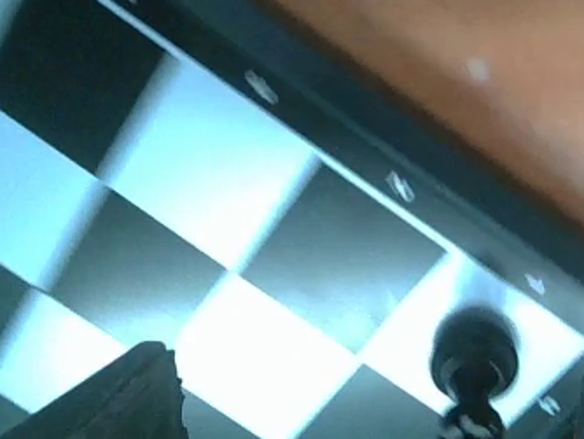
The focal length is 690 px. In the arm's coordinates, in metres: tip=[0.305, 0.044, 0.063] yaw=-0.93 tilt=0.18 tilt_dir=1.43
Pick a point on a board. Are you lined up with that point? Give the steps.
Board: at (28, 60)
Spot straight below the gripper: (414, 255)
Gap right in the image ≈ -0.077 m
Gap up in the image ≈ 0.036 m
Image right, in the arm's axes = (cos(yaw), sin(yaw)) = (cos(-0.93), sin(-0.93)) = (0.598, -0.802)
Image up, in the arm's axes = (-sin(yaw), cos(yaw)) = (0.802, 0.598)
Move = gap right × image right + gap up × image up = -0.077 × (0.598, -0.802) + 0.036 × (0.802, 0.598) = (-0.017, 0.083) m
Target = tip + move = (0.305, 0.044) + (-0.017, 0.083) = (0.288, 0.127) m
Distance to move = √((-0.017)² + 0.083²) = 0.085 m
Lined up (within 0.02 m)? 0.085 ≥ 0.02, so no
